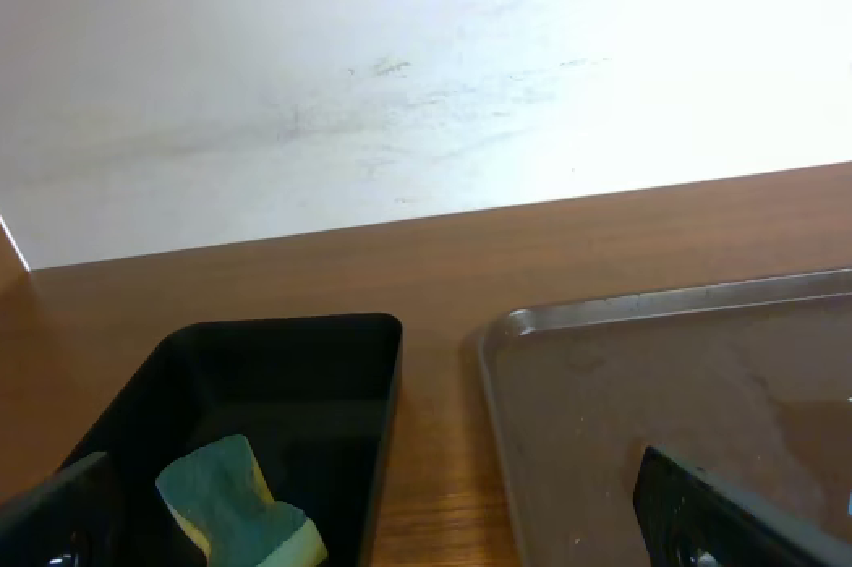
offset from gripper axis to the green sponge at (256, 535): 5.9 cm to the left; 14.2 cm down.
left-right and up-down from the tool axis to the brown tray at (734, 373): 22.1 cm to the right; 11.7 cm down.
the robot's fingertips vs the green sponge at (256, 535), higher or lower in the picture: Higher.
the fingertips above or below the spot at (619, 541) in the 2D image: Above.
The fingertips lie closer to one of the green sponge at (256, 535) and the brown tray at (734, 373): the green sponge.
